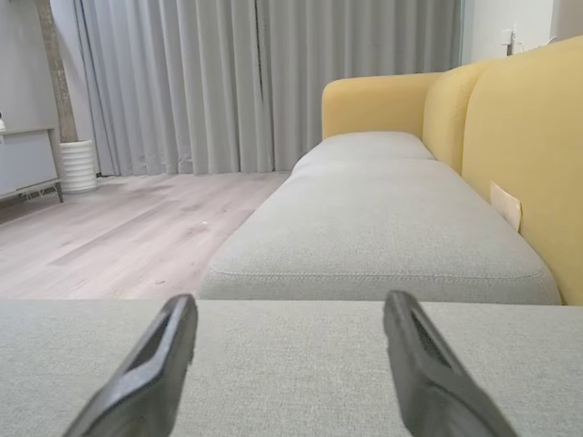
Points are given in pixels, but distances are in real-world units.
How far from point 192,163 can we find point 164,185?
64.6 cm

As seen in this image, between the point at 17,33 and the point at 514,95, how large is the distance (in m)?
3.46

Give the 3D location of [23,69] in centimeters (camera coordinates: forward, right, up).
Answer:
(337.4, -191.6, 106.7)

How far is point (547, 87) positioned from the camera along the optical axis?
860 millimetres

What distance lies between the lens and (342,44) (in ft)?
12.49

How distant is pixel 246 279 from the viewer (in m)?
0.72

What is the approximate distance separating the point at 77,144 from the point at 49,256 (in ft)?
5.58

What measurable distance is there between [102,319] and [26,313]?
0.10 metres

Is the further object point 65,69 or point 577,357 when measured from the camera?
point 65,69

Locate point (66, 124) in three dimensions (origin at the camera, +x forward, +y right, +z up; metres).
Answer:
(3.550, -1.706, 0.708)

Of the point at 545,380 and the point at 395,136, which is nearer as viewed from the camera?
the point at 545,380

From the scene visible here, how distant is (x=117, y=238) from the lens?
2.26m

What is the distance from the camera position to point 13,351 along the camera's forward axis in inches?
16.17

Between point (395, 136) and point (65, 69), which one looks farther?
point (65, 69)

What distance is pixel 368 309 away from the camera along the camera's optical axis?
486 mm

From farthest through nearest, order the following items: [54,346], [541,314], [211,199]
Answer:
[211,199] → [541,314] → [54,346]

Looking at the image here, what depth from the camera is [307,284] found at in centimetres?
69.8

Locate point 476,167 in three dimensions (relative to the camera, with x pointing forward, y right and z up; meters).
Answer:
(1.401, 0.547, 0.148)

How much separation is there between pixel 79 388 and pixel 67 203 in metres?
3.13

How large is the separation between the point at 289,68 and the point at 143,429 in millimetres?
4042

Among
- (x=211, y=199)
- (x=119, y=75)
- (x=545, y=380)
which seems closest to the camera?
(x=545, y=380)

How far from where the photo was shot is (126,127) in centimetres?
425.7

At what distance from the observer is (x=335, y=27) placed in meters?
3.79
